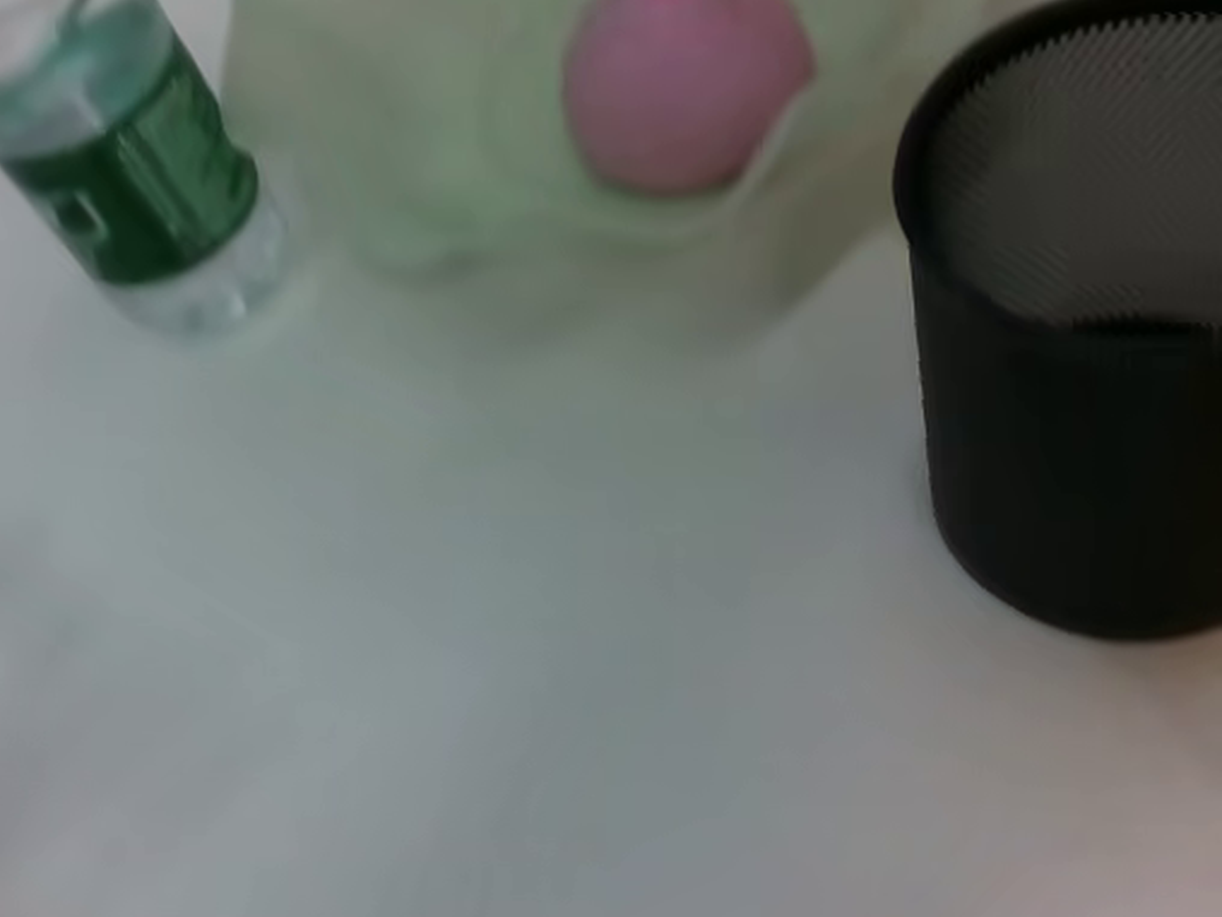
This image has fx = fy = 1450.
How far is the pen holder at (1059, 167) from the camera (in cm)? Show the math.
True span: about 12.4 cm
Edge pixels: (1058, 3), (1058, 626)
Apparent span = 626 - 3 = 623 px
Depth = focal length * true span / apparent span = 1450 * 12.4 / 623 = 28.9 cm
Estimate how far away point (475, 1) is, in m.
0.466
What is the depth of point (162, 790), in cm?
35.7
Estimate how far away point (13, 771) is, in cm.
37.4
